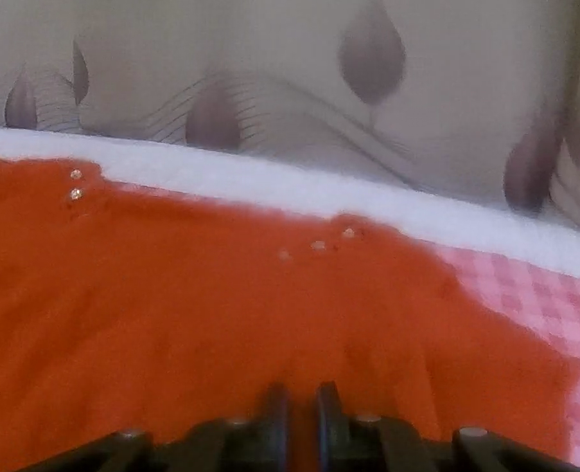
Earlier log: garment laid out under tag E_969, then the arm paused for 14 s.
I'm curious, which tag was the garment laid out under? E_969
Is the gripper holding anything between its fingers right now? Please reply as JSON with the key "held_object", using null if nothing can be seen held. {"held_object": null}
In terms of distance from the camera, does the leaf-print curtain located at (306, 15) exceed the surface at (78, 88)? No.
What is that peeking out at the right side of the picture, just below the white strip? Pink and white checked cloth
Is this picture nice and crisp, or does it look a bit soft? It looks soft and slightly blurry, with little fine detail.
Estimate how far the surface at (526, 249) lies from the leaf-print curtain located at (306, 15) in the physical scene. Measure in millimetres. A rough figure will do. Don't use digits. Two hundred forty-eight millimetres.
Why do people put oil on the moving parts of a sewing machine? Oil reduces friction and wear so the parts move smoothly.
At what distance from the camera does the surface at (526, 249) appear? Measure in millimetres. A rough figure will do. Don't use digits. Three hundred fifteen millimetres.
